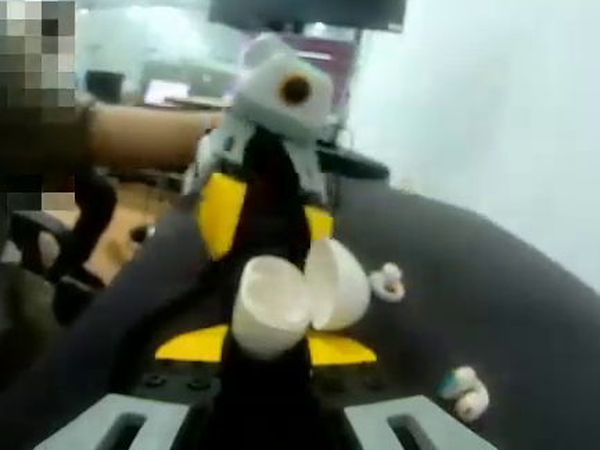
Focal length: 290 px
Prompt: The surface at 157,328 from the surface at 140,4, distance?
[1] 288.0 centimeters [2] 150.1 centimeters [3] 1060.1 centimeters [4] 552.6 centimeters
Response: [1] 288.0 centimeters

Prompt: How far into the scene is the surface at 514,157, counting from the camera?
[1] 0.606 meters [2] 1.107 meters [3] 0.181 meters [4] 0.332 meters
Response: [1] 0.606 meters

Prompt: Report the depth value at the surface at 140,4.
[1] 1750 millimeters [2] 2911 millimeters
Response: [1] 1750 millimeters

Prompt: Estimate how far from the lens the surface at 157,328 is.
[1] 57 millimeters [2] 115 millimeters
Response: [2] 115 millimeters

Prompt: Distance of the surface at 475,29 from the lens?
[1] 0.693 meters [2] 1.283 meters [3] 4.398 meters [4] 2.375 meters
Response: [1] 0.693 meters

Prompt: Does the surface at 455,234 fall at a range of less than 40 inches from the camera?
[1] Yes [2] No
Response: [1] Yes

